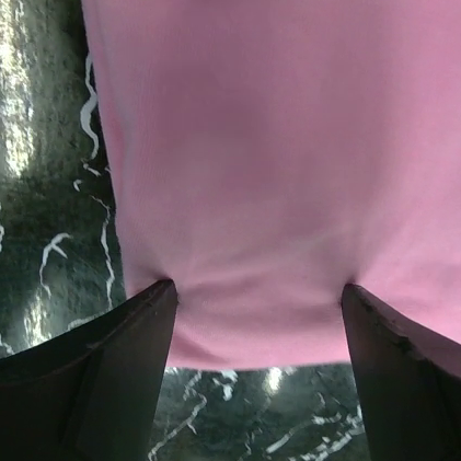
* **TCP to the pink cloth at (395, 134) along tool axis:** 25 millimetres.
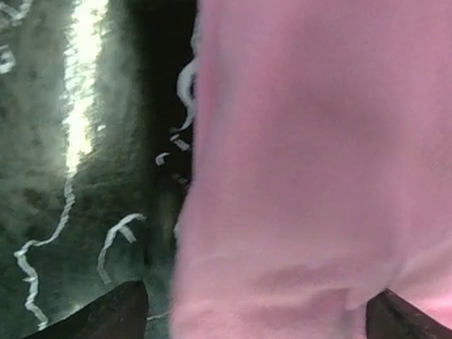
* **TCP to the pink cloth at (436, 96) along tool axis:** 24 millimetres.
